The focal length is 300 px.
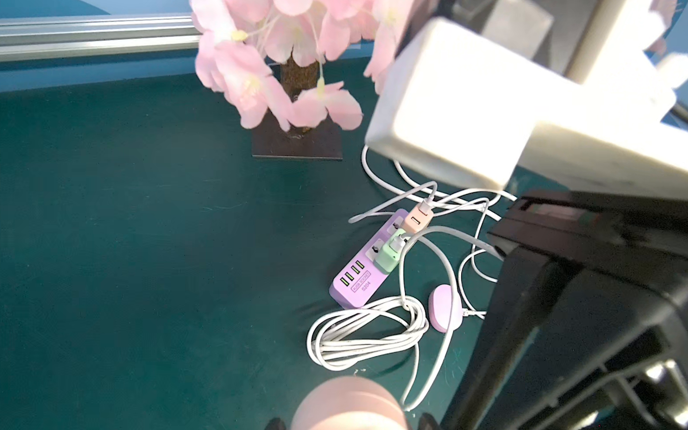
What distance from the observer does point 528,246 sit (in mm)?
111

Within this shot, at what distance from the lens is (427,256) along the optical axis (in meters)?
0.436

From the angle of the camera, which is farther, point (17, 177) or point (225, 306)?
point (17, 177)

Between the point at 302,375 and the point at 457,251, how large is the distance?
27.8 centimetres

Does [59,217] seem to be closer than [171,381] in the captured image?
No

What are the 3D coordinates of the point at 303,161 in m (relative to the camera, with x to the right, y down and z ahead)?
(-0.063, -0.074, 0.477)

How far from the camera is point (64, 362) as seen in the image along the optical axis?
30.1cm

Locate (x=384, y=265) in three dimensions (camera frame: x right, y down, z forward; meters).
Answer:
(0.051, 0.062, 0.370)

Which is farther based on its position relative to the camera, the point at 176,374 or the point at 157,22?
the point at 157,22

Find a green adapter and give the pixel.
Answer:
(390, 252)

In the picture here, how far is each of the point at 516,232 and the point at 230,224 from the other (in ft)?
1.196

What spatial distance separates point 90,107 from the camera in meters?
0.458

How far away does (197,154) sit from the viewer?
45.1 centimetres

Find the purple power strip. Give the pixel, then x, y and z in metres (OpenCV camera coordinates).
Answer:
(360, 267), at (0.021, 0.066, 0.378)

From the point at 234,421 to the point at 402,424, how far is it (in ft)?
0.994

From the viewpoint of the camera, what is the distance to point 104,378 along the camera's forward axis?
30.0 cm

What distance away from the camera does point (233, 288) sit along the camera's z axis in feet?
1.201

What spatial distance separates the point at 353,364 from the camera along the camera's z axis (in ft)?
1.133

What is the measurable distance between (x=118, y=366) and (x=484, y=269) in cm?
47.9
